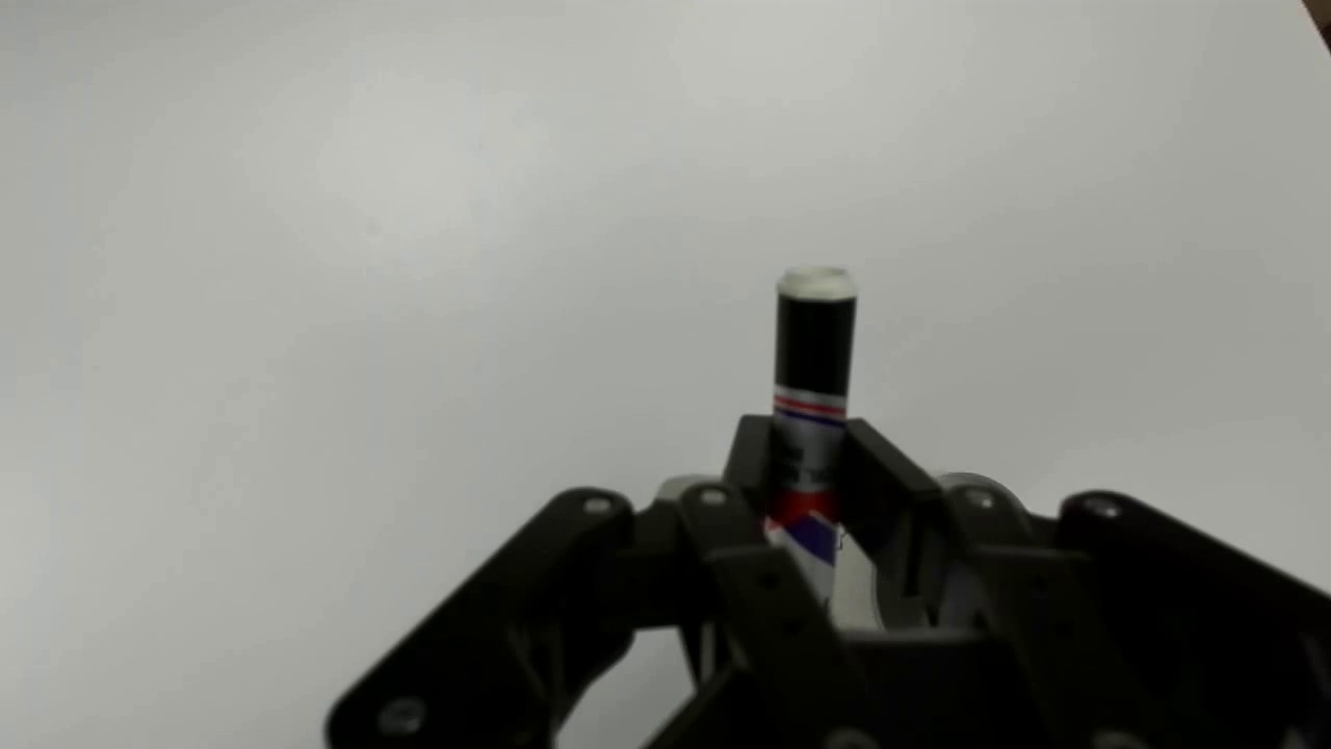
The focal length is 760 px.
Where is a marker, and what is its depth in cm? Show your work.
Pixel: (815, 289)
Edge pixels: (774, 435), (842, 438)
Size in the image = √((842 - 774)² + (438 - 435)²) = 68 px
Physical size ≈ 1.4 cm
Distance = focal length × physical size / size in the image = 760 × 1.4 / 68 = 15.6 cm
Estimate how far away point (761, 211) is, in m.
0.429
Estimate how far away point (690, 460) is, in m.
0.412
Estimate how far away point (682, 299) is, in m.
0.413
